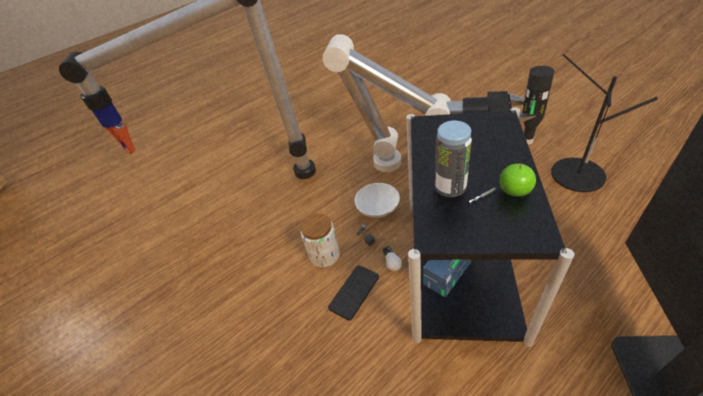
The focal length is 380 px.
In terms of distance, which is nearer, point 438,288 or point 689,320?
point 689,320

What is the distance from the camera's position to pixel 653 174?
115.6 centimetres

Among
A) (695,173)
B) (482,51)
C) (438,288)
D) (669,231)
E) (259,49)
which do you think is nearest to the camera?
(695,173)

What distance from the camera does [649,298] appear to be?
2.942 feet

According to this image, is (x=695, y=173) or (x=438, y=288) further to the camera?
(x=438, y=288)

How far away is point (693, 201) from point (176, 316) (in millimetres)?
1178

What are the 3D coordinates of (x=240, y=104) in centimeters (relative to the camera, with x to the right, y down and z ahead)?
(-51.4, -43.1, 178.1)

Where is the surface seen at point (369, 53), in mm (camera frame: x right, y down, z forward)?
(91, -743, 1973)

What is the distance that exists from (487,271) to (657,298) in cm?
34.2

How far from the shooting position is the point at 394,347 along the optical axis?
2.945 feet

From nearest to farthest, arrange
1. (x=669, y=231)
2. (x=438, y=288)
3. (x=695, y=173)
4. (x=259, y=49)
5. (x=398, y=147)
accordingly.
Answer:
(x=695, y=173) < (x=669, y=231) < (x=438, y=288) < (x=259, y=49) < (x=398, y=147)

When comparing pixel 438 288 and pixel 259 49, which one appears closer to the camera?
pixel 438 288

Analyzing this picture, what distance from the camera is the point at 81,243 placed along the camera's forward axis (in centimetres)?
128.3

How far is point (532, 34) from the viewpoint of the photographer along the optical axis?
1.87m

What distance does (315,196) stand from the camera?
4.220 ft

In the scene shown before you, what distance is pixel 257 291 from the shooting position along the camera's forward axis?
1.06 m

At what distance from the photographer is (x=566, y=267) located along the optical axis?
639 mm

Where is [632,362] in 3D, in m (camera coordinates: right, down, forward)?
(0.585, 0.342, 0.799)

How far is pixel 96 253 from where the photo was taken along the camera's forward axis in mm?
1240

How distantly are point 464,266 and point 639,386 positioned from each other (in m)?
0.41

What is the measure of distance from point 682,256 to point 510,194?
34.2 centimetres

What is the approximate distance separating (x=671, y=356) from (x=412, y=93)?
0.85 meters

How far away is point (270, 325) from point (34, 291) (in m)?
0.78
